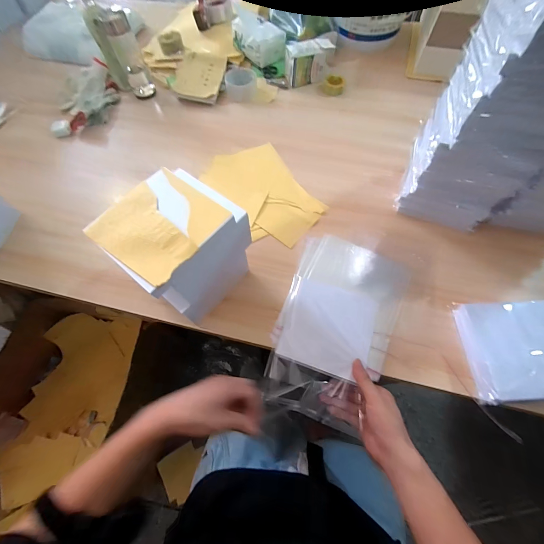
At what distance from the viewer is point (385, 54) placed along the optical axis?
2.899 feet

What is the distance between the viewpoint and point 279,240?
22.89 inches

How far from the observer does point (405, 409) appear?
1.154 m

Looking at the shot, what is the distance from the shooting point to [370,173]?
64.2 centimetres

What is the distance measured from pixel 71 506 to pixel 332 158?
74.8cm

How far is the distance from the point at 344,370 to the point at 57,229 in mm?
722

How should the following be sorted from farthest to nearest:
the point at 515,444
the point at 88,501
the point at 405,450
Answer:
the point at 515,444 > the point at 405,450 > the point at 88,501

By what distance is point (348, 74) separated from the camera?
83.9 cm

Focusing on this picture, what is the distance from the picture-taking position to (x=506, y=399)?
0.393 metres

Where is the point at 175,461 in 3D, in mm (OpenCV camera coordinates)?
(-406, 800, 1123)

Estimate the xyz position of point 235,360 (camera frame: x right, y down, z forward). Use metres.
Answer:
(-0.180, 0.436, 1.311)

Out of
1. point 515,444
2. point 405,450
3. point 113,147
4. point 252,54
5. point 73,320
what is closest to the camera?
point 405,450

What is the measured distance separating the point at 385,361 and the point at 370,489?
0.782ft

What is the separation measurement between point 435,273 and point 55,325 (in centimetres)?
122.1

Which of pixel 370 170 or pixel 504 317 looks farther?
pixel 370 170

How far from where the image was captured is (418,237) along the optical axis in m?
0.627

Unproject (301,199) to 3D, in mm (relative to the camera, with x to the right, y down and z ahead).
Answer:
(68, -169, 622)

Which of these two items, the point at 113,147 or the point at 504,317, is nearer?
the point at 504,317

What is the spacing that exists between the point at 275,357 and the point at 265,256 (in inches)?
8.31

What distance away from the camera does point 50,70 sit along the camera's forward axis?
1.022m

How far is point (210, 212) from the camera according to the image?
0.377m

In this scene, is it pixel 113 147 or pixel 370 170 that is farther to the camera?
pixel 113 147

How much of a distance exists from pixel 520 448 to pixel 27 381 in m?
1.933
